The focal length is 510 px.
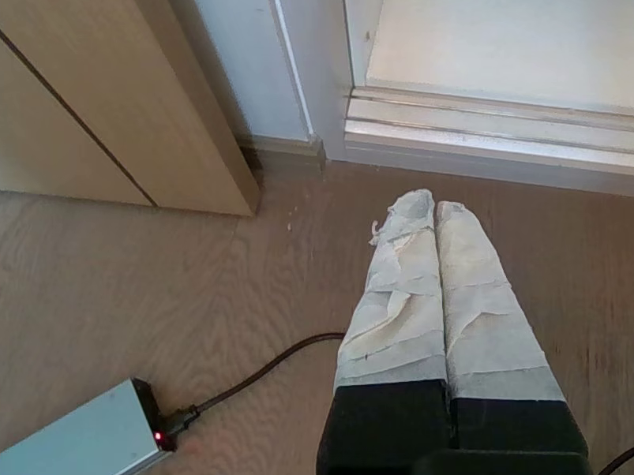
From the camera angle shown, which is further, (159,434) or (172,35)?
(159,434)

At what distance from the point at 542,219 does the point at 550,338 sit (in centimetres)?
18.5

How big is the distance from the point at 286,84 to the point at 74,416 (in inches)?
18.98

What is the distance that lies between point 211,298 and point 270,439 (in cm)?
21.4

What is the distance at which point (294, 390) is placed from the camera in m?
0.682

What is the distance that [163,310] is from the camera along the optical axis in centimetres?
75.6

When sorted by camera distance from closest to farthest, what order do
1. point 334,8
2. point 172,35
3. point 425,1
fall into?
1. point 172,35
2. point 334,8
3. point 425,1

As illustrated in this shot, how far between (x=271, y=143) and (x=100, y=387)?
0.412m

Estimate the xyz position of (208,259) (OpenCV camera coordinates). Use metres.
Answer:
(-0.157, 0.033, 0.782)

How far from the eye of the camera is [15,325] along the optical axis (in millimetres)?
777

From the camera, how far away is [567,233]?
73.4 centimetres

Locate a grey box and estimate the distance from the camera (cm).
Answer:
(73, 442), 63.9 cm

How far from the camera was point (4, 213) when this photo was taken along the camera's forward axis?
86.1cm

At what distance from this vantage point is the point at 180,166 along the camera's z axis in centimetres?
67.3

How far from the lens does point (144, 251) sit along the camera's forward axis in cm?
80.1

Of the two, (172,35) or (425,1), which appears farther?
(425,1)

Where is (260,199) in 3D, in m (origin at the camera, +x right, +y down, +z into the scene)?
(-0.086, -0.060, 0.816)

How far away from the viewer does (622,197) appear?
745mm

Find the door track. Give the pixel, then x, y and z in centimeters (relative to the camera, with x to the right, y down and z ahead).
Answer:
(585,142), at (39.9, -14.2, 71.5)
